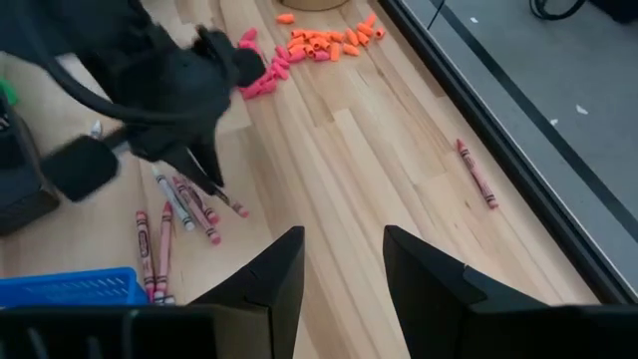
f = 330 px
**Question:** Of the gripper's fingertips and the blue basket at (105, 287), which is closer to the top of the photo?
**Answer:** the gripper's fingertips

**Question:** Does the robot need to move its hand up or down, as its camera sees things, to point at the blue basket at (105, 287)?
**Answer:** down

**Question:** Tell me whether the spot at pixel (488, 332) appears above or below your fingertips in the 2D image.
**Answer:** below

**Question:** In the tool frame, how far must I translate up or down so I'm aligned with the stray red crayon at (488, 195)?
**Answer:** down 3.3 inches

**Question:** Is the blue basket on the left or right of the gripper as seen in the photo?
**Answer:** left

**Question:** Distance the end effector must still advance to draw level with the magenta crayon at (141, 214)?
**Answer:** about 7.9 inches

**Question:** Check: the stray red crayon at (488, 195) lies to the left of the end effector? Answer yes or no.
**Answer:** no

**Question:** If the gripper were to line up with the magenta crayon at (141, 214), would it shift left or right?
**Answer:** left

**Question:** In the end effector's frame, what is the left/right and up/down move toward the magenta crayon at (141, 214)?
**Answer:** left 7.5 inches / down 3.6 inches

